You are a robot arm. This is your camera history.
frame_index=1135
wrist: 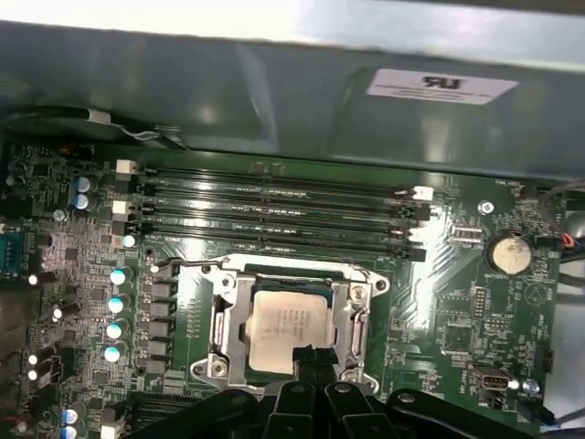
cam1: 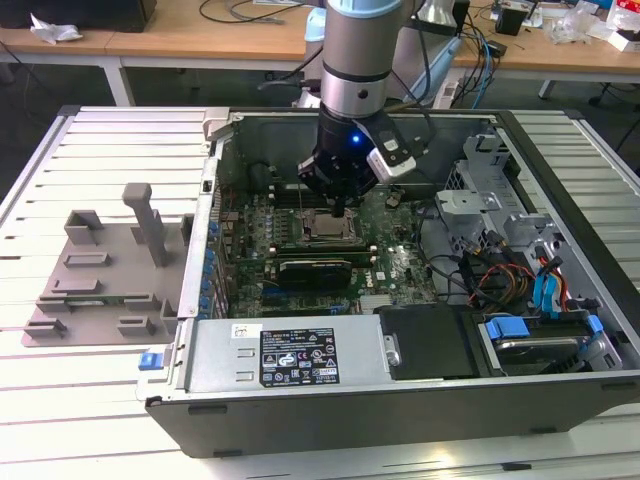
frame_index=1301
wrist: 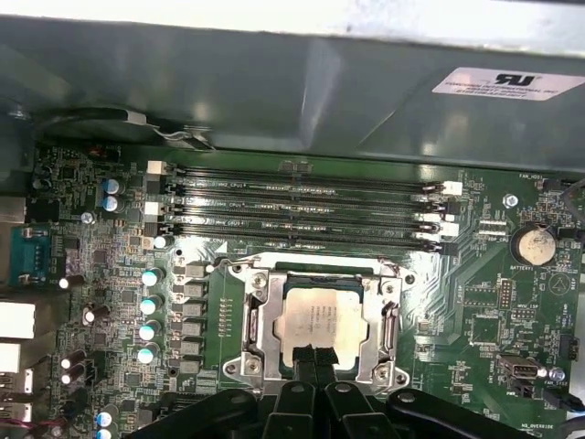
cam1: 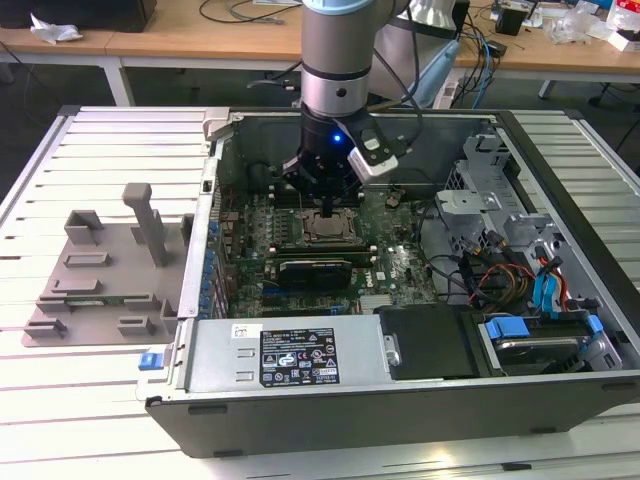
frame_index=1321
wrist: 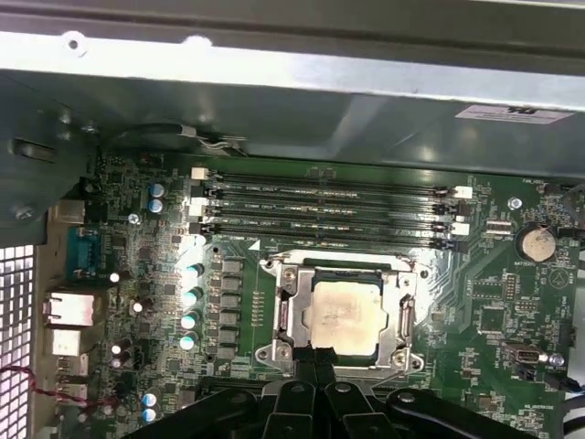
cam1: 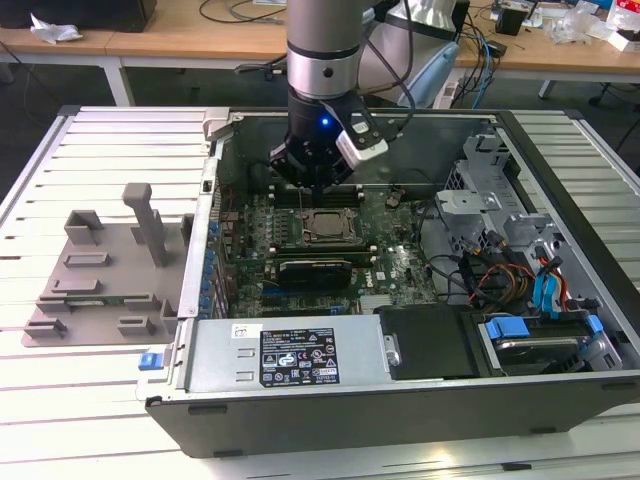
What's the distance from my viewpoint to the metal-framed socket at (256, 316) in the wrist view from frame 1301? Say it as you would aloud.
Nineteen centimetres

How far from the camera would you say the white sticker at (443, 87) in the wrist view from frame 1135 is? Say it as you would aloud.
Eight centimetres

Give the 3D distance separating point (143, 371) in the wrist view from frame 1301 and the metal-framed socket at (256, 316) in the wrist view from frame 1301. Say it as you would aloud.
Seven centimetres

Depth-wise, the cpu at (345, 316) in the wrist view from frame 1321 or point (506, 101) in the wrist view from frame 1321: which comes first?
Point (506, 101) in the wrist view from frame 1321

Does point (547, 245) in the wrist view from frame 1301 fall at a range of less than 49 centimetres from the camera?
Yes

